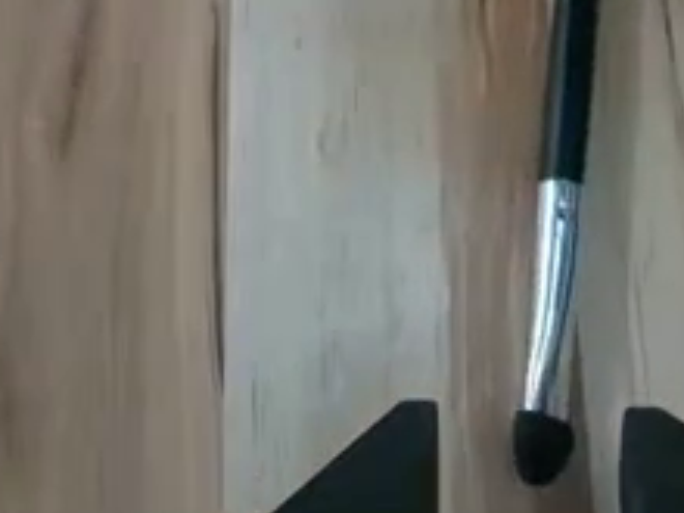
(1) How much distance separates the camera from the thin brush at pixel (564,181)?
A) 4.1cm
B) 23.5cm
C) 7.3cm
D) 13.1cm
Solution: D) 13.1cm
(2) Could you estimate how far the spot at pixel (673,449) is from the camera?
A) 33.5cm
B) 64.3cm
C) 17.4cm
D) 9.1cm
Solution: D) 9.1cm
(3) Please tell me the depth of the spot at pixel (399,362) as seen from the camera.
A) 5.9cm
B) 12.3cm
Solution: B) 12.3cm
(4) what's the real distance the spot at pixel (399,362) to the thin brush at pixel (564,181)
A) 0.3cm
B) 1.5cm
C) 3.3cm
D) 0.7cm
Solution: C) 3.3cm
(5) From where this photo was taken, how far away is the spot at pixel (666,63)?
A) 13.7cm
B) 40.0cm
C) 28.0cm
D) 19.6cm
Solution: A) 13.7cm
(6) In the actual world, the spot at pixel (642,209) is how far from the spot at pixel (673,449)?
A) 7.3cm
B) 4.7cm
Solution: B) 4.7cm
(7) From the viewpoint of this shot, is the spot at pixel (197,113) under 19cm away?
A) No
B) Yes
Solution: B) Yes
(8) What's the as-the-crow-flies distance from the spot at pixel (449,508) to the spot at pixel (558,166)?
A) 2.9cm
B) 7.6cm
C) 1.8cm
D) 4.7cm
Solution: D) 4.7cm
